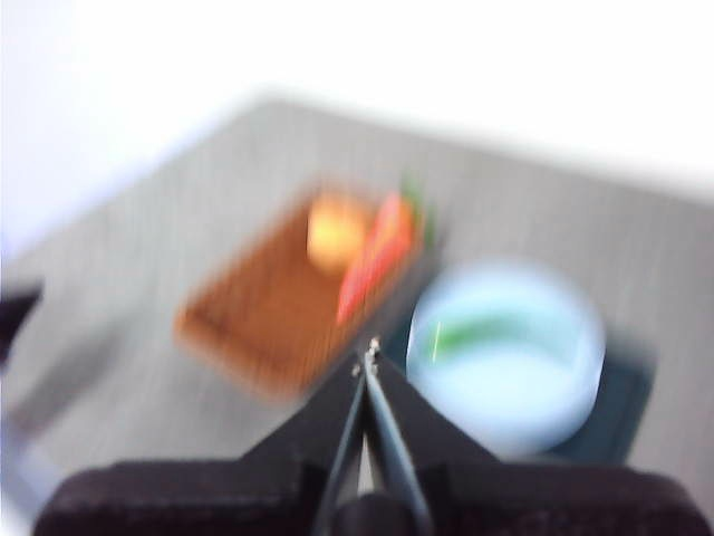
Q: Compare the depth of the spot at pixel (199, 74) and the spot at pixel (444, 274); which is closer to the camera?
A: spot at pixel (444, 274)
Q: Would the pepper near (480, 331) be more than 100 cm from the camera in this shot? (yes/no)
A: No
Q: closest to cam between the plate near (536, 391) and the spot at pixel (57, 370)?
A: plate near (536, 391)
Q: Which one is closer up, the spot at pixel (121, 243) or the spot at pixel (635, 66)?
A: spot at pixel (635, 66)
